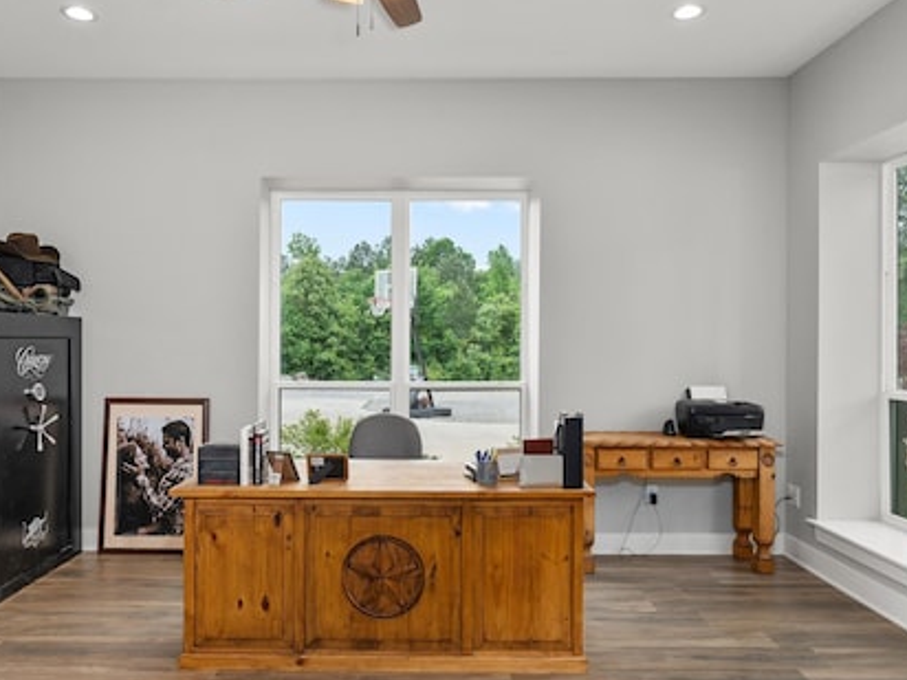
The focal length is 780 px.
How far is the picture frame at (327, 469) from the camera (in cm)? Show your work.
Edge pixels: (306, 469), (349, 469)
Real size ~ 17.6 cm
Size in the image = 349 - 306 = 43 px
Depth = focal length * real size / size in the image = 780 * 17.6 / 43 = 319.3 cm
